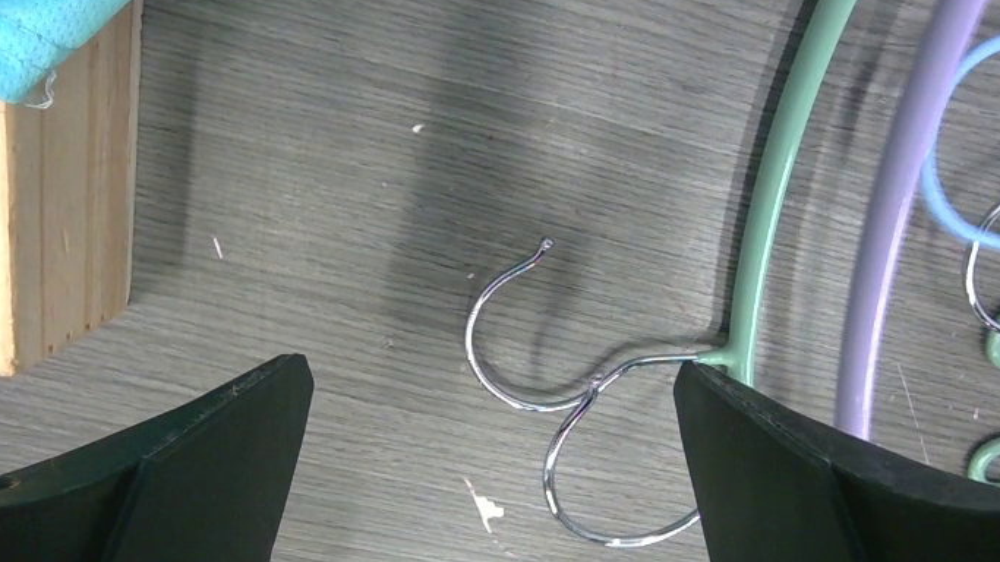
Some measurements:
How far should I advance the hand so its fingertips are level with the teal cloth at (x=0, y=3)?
Close to 0.033 meters.
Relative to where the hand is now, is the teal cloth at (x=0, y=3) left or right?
Left.
